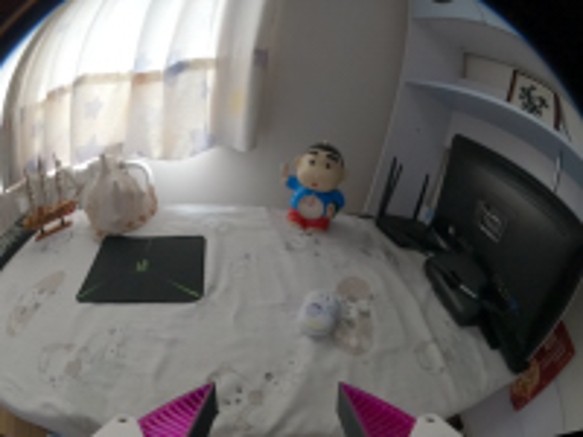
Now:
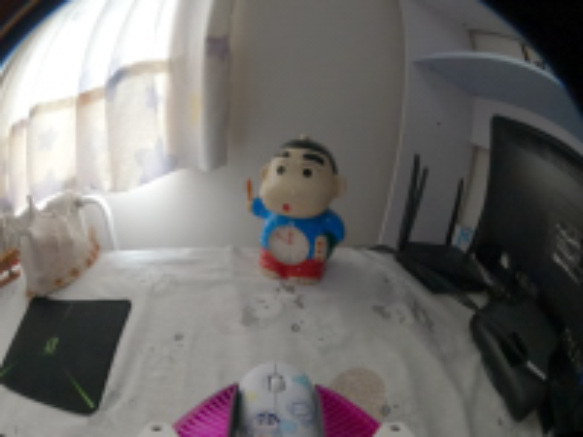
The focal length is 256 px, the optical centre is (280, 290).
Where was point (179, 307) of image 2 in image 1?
[242, 240]
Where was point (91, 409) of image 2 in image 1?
[197, 297]
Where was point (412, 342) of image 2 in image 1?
[385, 269]
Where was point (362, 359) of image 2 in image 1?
[356, 273]
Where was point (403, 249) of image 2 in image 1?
[381, 217]
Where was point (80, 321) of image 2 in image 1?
[165, 249]
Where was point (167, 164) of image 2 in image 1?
[208, 142]
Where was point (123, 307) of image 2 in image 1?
[199, 240]
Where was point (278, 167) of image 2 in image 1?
[310, 160]
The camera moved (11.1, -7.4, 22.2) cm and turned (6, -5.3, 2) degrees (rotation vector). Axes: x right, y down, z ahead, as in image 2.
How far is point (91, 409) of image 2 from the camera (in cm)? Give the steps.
In image 1: (197, 297)
Lens distortion: too large to triangulate
Depth ≈ 20.1 cm
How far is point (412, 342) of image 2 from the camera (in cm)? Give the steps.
In image 1: (385, 269)
Lens distortion: too large to triangulate
Depth ≈ 32.5 cm
